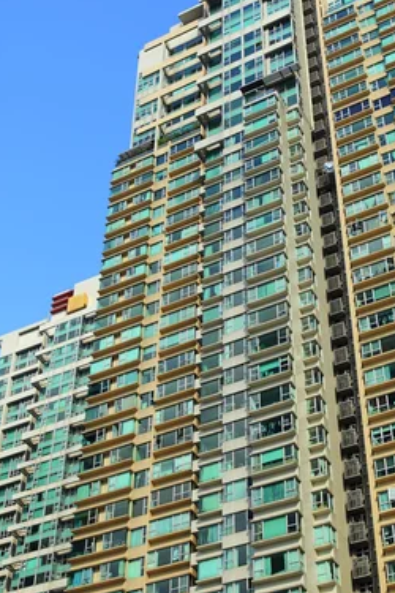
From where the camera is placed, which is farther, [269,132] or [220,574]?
[269,132]

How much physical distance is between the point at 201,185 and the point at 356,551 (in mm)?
34254

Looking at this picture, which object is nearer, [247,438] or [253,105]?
[247,438]

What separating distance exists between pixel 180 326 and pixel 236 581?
21.7 meters

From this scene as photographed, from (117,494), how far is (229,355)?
12120mm

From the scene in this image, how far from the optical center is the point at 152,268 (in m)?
78.1

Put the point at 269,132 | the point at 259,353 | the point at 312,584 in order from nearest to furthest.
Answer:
1. the point at 312,584
2. the point at 259,353
3. the point at 269,132

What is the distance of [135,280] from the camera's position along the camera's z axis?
7775 cm

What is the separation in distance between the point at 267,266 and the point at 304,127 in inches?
612

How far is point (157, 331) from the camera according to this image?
73.2 meters

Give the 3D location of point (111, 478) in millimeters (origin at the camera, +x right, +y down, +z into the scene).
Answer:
(-5959, 12571, 66653)

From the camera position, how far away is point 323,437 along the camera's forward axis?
196 feet

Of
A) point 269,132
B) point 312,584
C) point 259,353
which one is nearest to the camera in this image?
point 312,584

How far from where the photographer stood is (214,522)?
59258 mm

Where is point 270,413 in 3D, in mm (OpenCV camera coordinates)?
(4609, 7334, 60336)

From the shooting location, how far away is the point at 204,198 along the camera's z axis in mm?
78401

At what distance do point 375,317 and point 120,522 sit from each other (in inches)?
854

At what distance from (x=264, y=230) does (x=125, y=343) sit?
45.3ft

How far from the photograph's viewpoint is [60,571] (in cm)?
7939

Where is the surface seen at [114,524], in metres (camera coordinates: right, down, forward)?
(-5.51, 15.11, 63.86)

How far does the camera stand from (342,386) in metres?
64.8

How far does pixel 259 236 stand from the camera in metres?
70.3

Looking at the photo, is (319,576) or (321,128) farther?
(321,128)
